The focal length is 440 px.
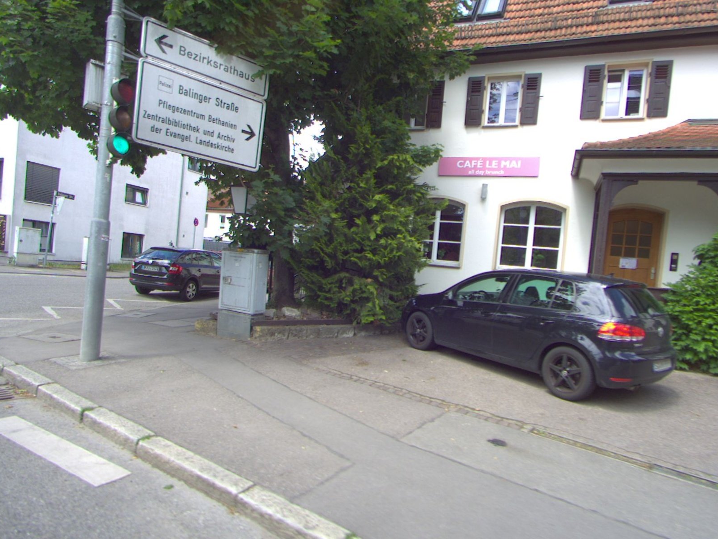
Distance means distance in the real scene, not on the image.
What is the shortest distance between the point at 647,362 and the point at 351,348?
13.4 ft

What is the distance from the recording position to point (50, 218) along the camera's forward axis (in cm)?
2076

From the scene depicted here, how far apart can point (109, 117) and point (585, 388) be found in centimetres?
616

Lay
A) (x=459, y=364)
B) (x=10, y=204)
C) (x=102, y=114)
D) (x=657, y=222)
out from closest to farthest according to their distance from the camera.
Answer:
(x=102, y=114) < (x=459, y=364) < (x=657, y=222) < (x=10, y=204)

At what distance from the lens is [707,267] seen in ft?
23.0

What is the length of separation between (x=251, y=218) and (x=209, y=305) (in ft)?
17.1

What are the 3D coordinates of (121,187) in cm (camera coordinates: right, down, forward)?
(-1238, -410, 2371)

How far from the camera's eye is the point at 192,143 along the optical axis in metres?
5.75

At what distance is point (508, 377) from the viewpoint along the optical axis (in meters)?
6.02

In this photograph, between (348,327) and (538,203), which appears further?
(538,203)

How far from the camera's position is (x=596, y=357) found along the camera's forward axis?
4872 millimetres

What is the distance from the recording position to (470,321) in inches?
254

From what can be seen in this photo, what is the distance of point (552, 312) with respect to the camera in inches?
212

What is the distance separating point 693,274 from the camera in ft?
22.8

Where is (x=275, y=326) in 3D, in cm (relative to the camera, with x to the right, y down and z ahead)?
(-131, 87, 701)

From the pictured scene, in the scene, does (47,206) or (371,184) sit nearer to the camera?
(371,184)

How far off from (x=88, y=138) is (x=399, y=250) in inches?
224

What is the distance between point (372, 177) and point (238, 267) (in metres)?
2.56

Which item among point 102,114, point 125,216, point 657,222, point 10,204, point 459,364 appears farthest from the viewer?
point 125,216

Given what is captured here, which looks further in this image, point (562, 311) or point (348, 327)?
point (348, 327)

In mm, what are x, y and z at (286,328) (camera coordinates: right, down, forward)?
(-1150, 902, 7108)

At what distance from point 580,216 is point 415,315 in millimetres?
4467

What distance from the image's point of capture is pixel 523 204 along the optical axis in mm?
9776
